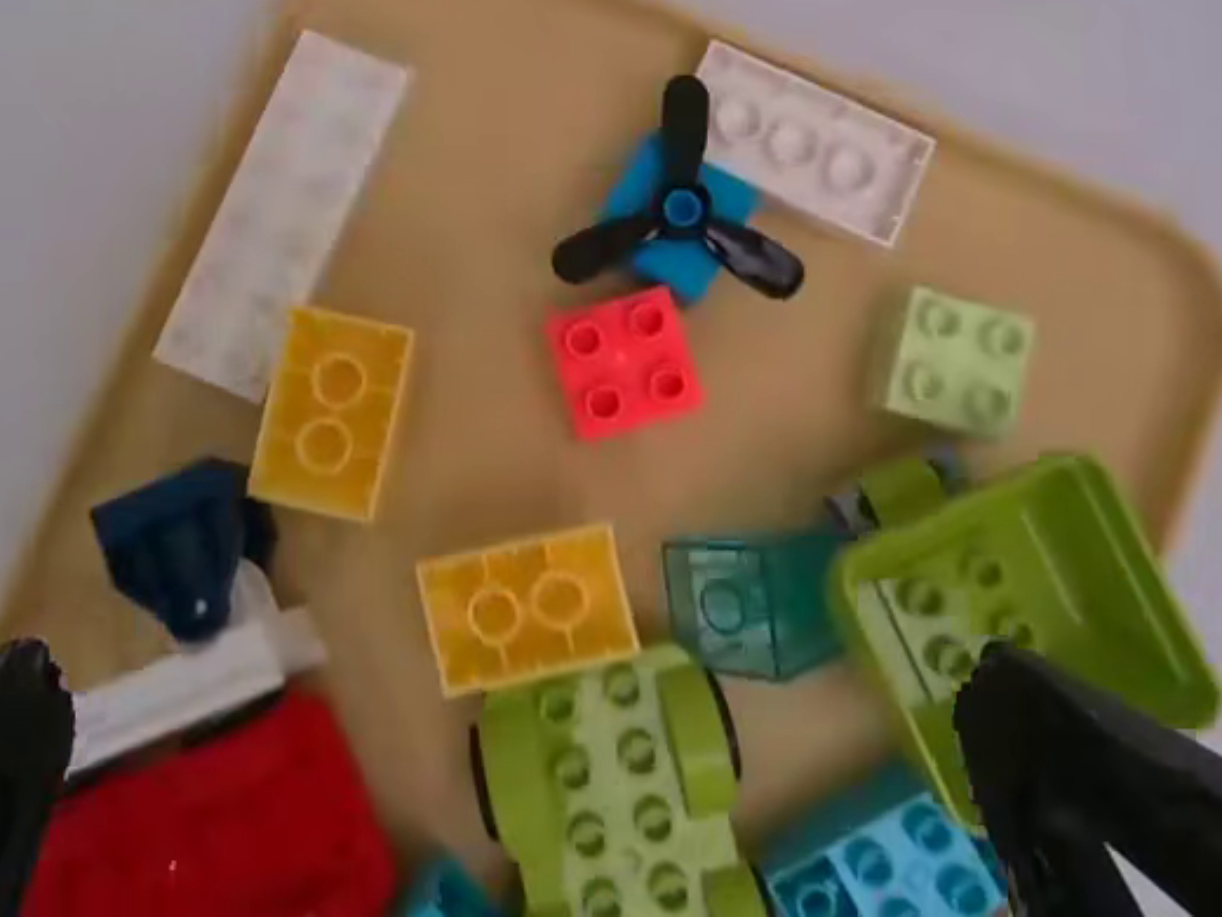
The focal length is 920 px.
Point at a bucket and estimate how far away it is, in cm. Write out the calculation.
Pixel: (1046, 577)
Opposite edges: (887, 698), (1164, 574)
Size in the image = √((1164 - 887)² + (698 - 574)²) = 303 px
Actual size ≈ 6.6 cm
Distance from the camera = focal length × actual size / size in the image = 920 × 6.6 / 303 = 20.0 cm
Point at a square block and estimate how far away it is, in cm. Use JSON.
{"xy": [626, 363], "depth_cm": 22.7}
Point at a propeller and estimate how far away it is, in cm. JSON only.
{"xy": [685, 210], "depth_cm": 22.4}
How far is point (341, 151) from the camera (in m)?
0.24
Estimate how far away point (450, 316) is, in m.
0.25
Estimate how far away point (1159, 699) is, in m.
0.20
